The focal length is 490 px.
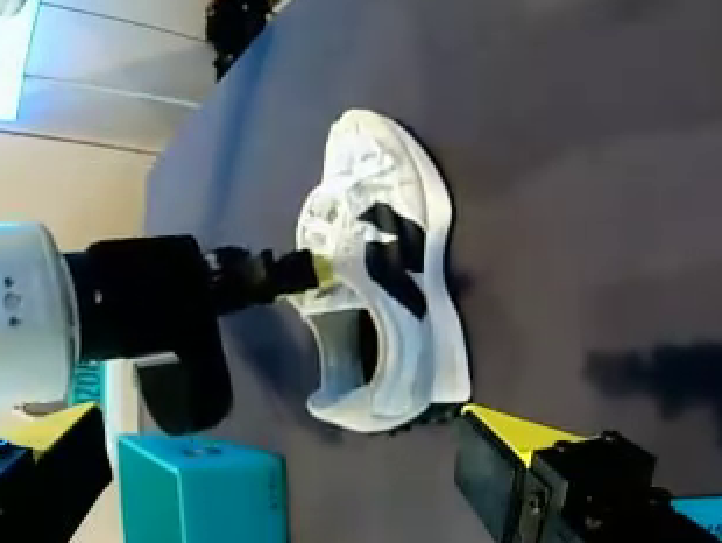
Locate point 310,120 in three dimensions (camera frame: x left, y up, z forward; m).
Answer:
(0.060, 0.189, 0.595)

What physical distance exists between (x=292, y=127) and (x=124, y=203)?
1.926 m

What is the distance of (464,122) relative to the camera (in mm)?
406

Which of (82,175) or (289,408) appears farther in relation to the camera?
(82,175)

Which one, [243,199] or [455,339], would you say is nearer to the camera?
[455,339]

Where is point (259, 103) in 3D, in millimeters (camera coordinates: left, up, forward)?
(151, 256, 709)

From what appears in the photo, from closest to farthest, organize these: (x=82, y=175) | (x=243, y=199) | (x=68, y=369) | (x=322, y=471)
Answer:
1. (x=68, y=369)
2. (x=322, y=471)
3. (x=243, y=199)
4. (x=82, y=175)

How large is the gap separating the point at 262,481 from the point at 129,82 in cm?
243.9

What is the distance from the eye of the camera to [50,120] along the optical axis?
77.19 inches

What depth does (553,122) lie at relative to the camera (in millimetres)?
339

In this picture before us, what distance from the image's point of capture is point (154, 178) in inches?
44.70

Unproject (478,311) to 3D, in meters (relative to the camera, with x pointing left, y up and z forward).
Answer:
(-0.095, -0.033, 0.390)

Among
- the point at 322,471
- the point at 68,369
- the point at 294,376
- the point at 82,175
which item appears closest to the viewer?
the point at 68,369

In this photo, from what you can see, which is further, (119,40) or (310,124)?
(119,40)

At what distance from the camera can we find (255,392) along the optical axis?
26.12 inches

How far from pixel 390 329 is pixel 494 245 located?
10.8 cm

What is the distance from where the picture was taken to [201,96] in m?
2.606

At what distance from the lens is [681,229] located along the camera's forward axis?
26.3 centimetres

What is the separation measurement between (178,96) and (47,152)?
84.1 centimetres

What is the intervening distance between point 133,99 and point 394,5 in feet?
7.383

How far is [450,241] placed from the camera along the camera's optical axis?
0.416 m

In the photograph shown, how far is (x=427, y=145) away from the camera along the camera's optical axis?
0.441 m

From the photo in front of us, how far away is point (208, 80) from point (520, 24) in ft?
8.777
